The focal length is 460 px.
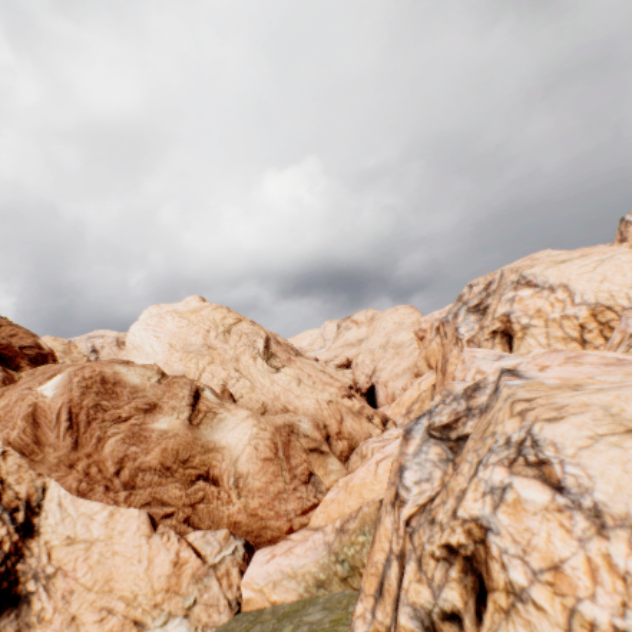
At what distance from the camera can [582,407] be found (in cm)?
937

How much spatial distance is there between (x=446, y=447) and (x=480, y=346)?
898 inches

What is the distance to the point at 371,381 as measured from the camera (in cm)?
6993

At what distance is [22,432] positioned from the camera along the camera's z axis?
22.1 metres

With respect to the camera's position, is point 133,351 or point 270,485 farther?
point 133,351

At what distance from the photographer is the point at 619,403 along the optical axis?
30.2ft

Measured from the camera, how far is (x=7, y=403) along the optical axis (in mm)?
23434

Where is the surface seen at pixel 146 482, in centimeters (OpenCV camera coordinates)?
(-878, 868, 2235)

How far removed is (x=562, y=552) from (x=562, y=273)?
27.2m

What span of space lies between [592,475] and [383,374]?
58584 millimetres

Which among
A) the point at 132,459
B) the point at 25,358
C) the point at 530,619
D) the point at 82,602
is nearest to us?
the point at 530,619

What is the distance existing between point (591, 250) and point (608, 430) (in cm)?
2854

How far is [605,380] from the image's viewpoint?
34.1ft

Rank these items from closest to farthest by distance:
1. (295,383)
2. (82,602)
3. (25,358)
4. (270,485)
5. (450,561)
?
1. (450,561)
2. (82,602)
3. (270,485)
4. (295,383)
5. (25,358)

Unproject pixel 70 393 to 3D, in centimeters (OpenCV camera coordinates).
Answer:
(-1330, 425, 2337)

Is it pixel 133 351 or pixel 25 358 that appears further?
pixel 25 358

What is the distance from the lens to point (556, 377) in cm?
1111

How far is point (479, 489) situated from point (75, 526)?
19830 mm

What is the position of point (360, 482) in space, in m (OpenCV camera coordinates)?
(2.30, 8.94, 24.04)

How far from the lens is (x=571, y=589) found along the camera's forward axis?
24.0 feet

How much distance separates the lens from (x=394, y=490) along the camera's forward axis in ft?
41.5

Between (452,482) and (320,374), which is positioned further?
(320,374)

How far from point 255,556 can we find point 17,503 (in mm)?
11966
